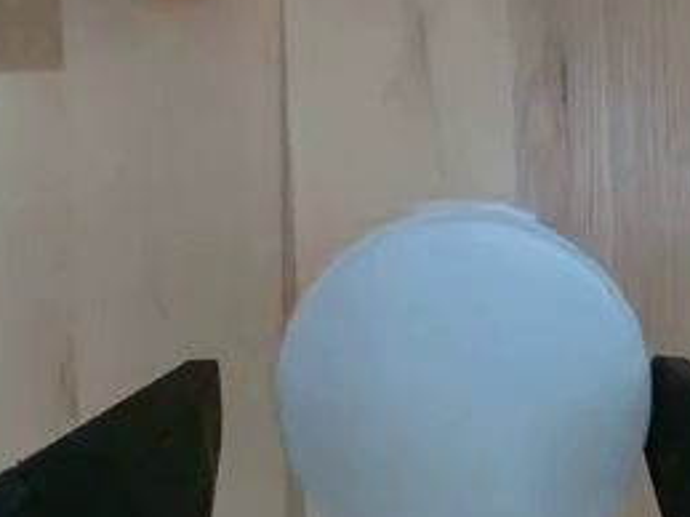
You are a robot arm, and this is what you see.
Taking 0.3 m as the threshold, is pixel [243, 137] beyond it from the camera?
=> Nope.
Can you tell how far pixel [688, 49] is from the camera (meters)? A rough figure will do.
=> The depth is 0.17 m.
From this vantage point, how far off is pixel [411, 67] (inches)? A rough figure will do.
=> About 7 in from the camera.
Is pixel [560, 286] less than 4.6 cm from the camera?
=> Nope.
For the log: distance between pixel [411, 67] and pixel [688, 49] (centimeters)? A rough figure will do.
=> Somewhere around 5 cm.
